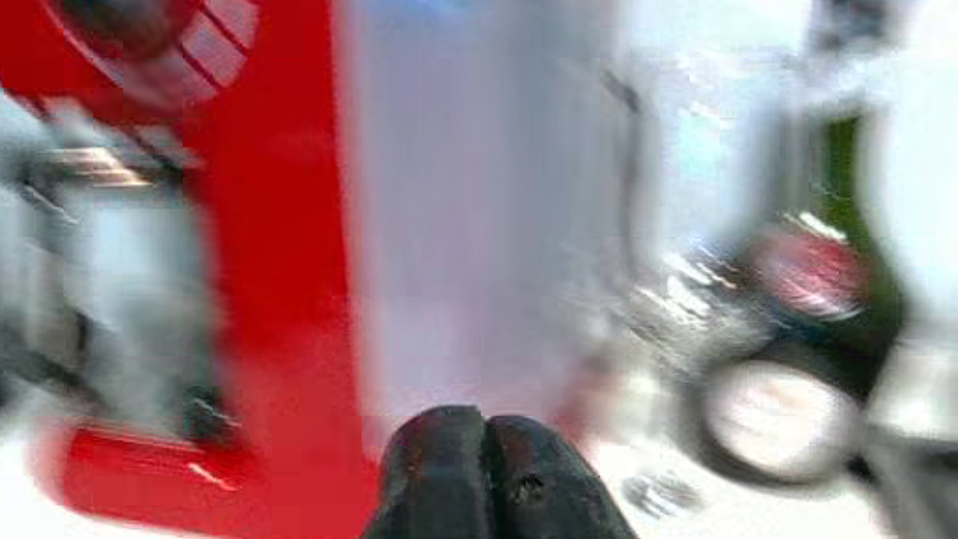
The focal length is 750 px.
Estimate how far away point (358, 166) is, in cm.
24.1
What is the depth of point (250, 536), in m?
0.316
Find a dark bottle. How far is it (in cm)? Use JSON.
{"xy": [780, 405], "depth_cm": 32.6}
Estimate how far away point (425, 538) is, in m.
0.069
